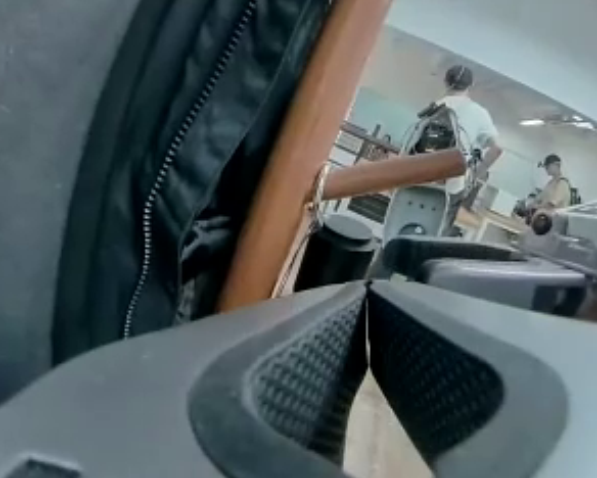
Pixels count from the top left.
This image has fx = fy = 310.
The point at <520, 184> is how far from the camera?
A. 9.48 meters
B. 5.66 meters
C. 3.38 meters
C.
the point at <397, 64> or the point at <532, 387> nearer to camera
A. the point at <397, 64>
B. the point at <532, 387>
B.
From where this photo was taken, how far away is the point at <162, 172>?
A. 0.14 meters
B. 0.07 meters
A.
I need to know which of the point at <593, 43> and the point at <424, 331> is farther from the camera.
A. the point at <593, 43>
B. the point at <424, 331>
A.
